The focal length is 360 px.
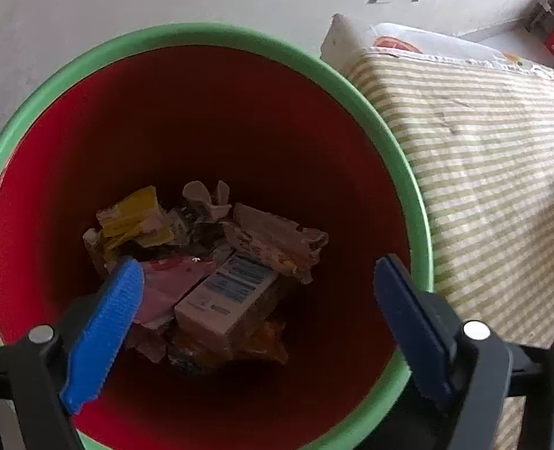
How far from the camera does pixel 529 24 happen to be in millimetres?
1611

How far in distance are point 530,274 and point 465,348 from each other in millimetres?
229

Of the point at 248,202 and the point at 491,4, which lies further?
the point at 491,4

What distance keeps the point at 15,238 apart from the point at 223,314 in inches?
6.44

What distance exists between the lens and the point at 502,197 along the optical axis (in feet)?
0.834

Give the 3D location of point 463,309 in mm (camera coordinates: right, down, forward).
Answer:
(119, 59, 203)

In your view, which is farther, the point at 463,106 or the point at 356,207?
the point at 463,106

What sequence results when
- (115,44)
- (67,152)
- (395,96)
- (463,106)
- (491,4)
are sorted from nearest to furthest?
(115,44) < (67,152) < (395,96) < (463,106) < (491,4)

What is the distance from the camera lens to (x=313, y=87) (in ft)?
0.682

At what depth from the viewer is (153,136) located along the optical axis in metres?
0.252

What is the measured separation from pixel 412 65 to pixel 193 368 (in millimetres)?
336

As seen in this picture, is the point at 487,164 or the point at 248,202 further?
the point at 248,202

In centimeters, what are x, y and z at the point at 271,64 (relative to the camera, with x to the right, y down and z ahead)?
(-0.3, -9.8, 20.4)

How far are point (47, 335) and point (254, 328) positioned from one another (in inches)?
9.28

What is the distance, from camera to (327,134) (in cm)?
22.9

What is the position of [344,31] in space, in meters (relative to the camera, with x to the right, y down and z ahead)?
(0.064, -0.173, 0.285)

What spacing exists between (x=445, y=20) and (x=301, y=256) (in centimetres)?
100.4

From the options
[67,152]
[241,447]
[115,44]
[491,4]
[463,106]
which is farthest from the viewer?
[491,4]

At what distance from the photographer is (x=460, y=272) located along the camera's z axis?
21.3 centimetres

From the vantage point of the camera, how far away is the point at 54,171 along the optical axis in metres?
0.193

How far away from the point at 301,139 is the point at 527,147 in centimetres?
24.9

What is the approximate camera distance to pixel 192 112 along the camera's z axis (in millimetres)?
243

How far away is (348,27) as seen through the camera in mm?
285
